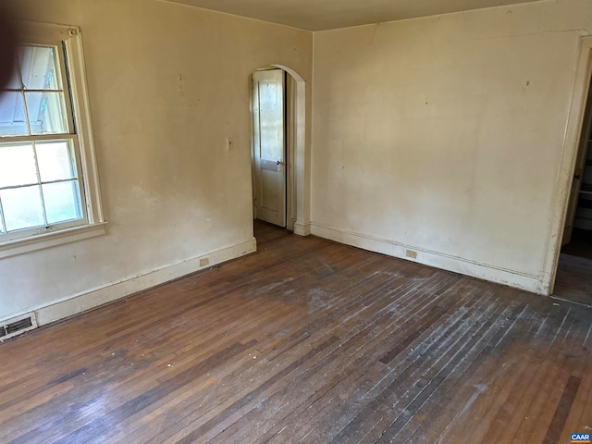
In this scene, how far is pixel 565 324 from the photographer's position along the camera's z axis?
3.03 m

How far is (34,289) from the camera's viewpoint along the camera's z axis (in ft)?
9.63

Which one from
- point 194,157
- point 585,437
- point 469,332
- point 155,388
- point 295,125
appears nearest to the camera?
point 585,437

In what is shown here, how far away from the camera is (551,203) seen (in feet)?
10.9

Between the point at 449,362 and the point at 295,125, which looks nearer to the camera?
the point at 449,362

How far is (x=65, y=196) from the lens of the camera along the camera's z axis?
9.85 feet

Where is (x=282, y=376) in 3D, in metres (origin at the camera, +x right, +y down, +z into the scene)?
(-0.08, 0.97, 2.43)

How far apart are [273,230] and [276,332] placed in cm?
258

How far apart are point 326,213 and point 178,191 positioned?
205 cm

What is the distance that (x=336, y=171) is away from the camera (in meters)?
4.82

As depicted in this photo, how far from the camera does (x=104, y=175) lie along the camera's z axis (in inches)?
124

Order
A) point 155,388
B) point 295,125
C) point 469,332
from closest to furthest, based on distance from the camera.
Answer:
point 155,388 < point 469,332 < point 295,125

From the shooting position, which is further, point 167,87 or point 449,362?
point 167,87

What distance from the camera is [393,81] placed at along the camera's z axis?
4082mm

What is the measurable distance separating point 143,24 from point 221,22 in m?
0.79

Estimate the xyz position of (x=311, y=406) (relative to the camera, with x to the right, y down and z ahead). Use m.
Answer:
(0.09, 1.04, 2.18)

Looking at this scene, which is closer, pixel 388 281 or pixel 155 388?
pixel 155 388

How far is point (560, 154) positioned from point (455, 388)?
218cm

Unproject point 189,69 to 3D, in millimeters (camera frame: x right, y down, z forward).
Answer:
(-972, -1385, 3520)

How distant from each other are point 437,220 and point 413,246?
1.36 feet

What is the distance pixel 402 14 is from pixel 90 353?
12.8 feet

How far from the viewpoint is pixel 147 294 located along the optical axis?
352cm

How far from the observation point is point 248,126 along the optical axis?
4.12 metres
